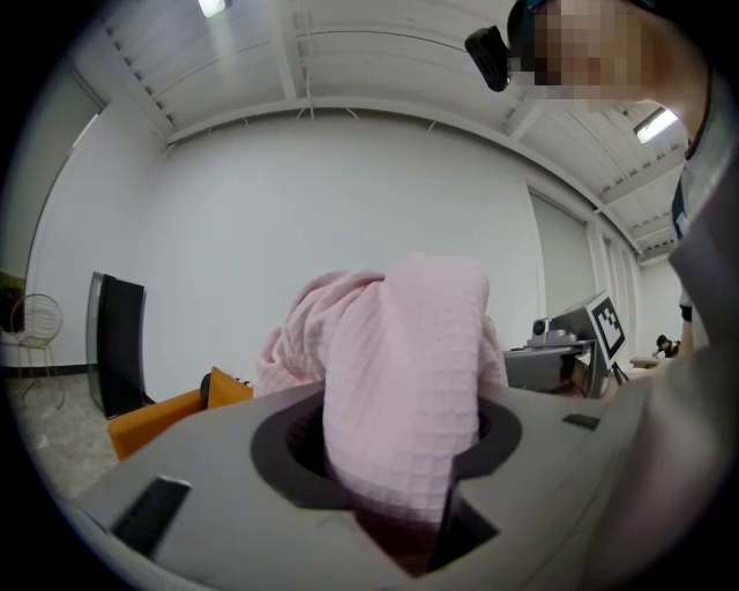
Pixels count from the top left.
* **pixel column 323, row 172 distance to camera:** 1.071 m
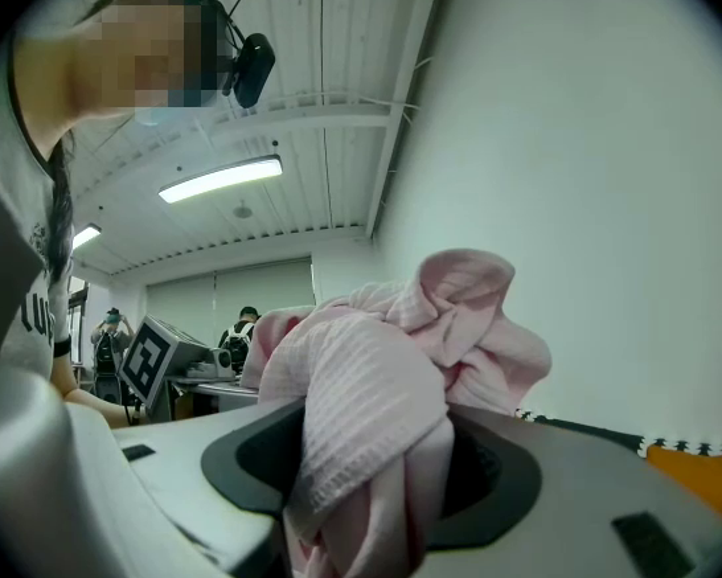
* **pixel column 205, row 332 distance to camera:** 2.933 m
